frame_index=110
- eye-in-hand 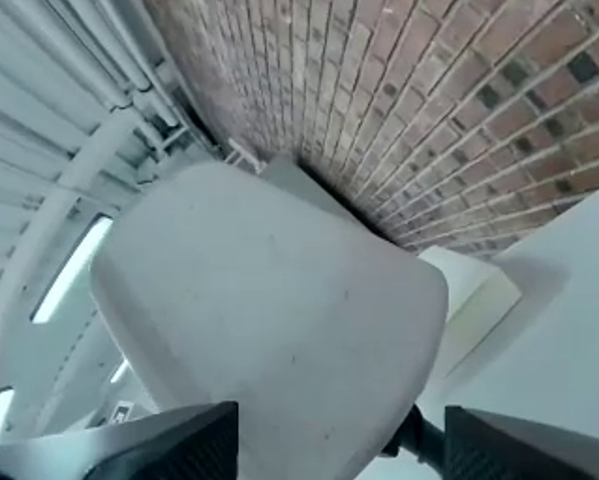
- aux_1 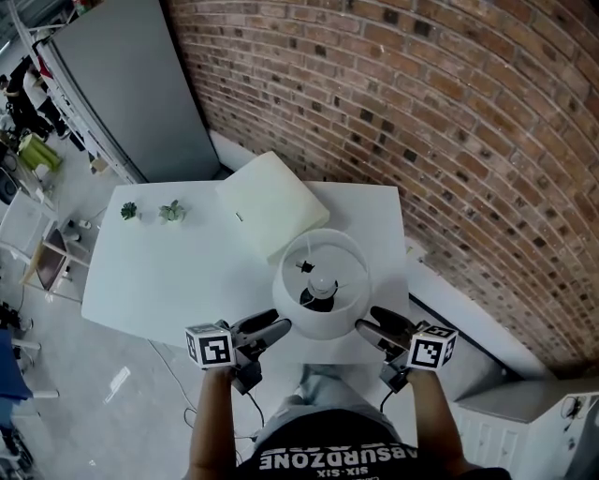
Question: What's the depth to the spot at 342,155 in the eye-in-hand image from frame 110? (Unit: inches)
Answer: 45.6

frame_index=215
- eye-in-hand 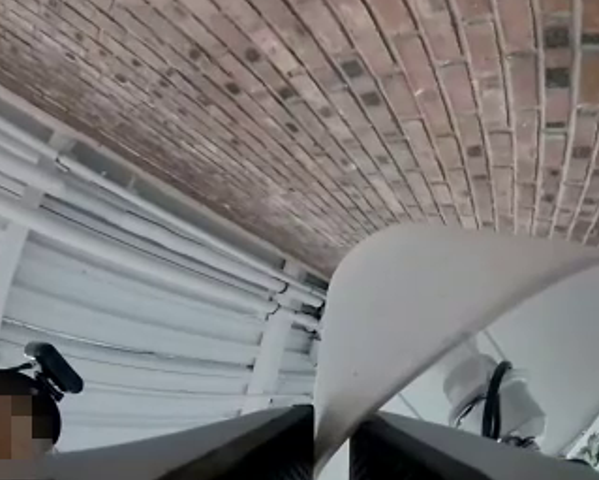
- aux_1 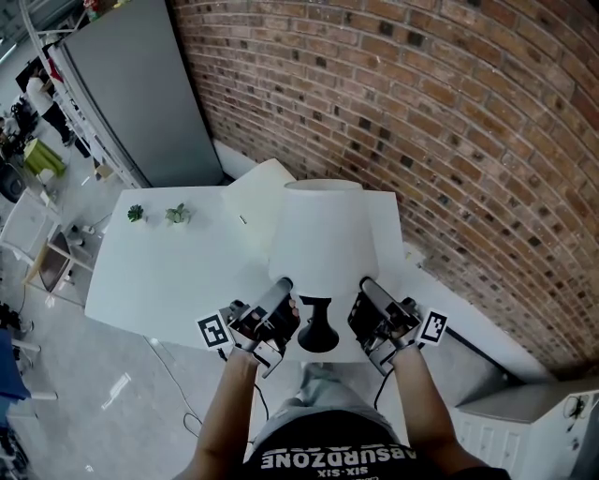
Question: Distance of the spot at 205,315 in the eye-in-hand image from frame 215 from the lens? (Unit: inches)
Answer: 83.9

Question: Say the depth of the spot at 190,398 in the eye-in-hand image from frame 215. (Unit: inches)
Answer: 79.4

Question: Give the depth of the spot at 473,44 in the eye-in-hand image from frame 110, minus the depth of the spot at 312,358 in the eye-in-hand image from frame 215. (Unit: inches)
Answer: -104.2

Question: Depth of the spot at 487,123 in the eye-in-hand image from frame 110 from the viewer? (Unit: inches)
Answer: 19.5

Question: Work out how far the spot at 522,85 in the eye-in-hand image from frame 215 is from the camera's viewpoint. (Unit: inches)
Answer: 15.1

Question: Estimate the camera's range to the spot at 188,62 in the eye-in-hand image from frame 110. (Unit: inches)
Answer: 62.5

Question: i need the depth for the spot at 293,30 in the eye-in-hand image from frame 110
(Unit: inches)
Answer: 28.4

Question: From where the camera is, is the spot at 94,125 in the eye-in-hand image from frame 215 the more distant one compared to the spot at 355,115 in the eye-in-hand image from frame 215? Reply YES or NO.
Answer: YES

